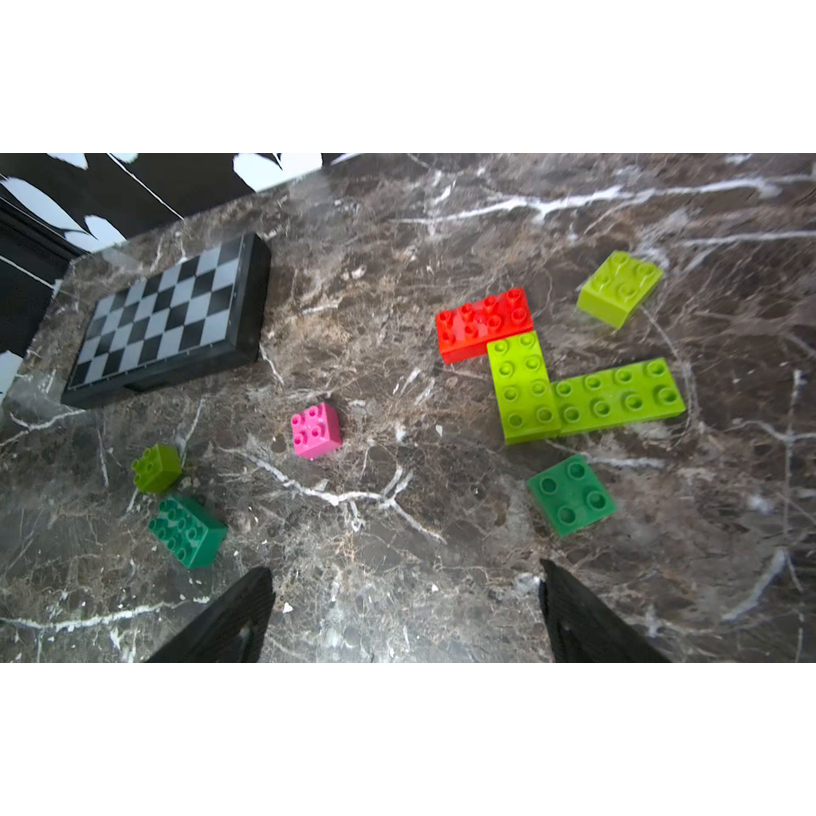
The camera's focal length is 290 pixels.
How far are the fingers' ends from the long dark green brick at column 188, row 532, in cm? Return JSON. {"estimate_cm": 22.4}
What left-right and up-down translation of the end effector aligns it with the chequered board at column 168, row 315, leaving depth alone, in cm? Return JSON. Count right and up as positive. {"right_cm": -26.9, "up_cm": 3.8}
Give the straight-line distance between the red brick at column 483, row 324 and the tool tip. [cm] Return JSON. {"estimate_cm": 16.6}
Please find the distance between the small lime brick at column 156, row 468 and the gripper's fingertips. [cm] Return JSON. {"estimate_cm": 29.2}
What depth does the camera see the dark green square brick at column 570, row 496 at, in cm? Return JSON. {"estimate_cm": 15.4}
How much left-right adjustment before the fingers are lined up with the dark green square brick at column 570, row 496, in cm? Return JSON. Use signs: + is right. {"right_cm": 8.9}
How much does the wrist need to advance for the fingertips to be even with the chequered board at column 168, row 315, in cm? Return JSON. {"estimate_cm": 27.1}
